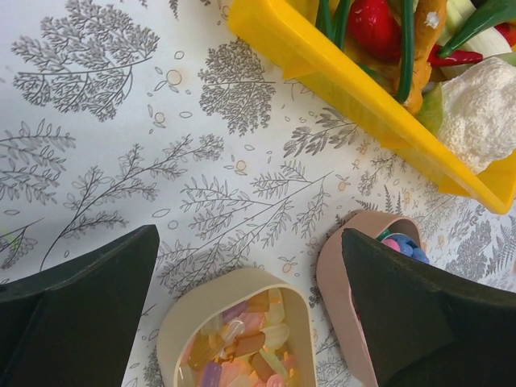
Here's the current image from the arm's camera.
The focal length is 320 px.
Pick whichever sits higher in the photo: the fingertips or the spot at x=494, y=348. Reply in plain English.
In the photo, the fingertips appear higher than the spot at x=494, y=348.
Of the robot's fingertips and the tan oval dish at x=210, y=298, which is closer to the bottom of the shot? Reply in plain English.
The tan oval dish at x=210, y=298 is closer to the bottom edge than the robot's fingertips.
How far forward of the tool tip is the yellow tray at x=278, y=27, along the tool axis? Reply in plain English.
Estimated 81mm.
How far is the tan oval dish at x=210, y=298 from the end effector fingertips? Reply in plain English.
About 67mm.
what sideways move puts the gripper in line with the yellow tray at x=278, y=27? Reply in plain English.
Best guess: 14mm right.
